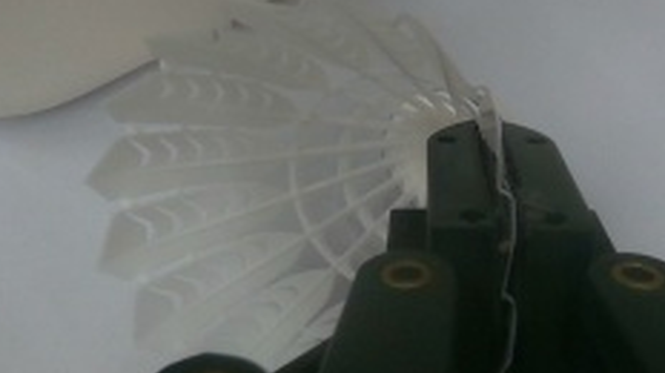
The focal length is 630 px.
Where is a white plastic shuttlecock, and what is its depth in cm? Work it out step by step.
Pixel: (288, 110)
Edges: (137, 329), (368, 14)
Size in the image = sqrt((368 - 137)^2 + (329 - 14)^2) = 391 px
True size: about 8.6 cm
Depth = focal length * true size / size in the image = 630 * 8.6 / 391 = 13.9 cm
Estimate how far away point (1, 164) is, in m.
0.15
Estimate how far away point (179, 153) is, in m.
0.14
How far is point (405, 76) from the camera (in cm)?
15.4
